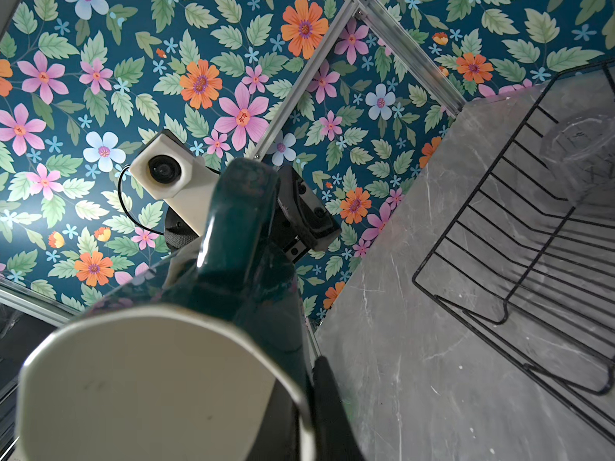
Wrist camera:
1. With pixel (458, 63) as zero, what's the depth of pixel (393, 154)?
12.5 cm
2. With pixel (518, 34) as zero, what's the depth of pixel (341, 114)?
21.0 cm
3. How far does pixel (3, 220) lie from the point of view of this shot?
59.0 cm
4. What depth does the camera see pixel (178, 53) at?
57.0 cm
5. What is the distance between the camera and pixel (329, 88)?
65.9 cm
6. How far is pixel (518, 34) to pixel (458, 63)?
14.6 cm
